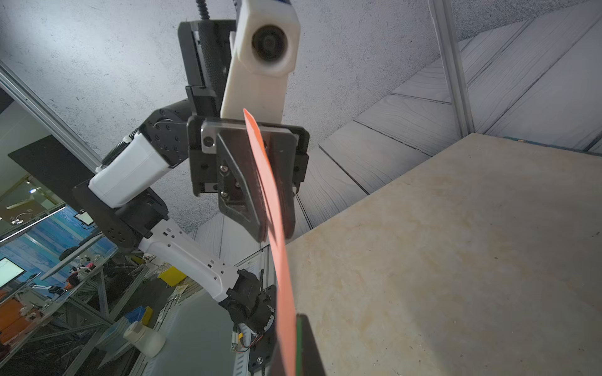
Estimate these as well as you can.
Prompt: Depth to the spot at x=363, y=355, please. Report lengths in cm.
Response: roughly 35.9 cm

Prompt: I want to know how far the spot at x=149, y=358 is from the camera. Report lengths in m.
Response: roughly 0.666 m

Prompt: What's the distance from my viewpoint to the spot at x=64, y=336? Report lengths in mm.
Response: roughly 2120 mm

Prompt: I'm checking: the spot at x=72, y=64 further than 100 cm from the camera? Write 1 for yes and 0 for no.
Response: 0

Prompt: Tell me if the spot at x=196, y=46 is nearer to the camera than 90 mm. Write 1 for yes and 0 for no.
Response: 0

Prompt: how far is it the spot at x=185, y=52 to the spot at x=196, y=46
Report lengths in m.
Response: roughly 0.014 m

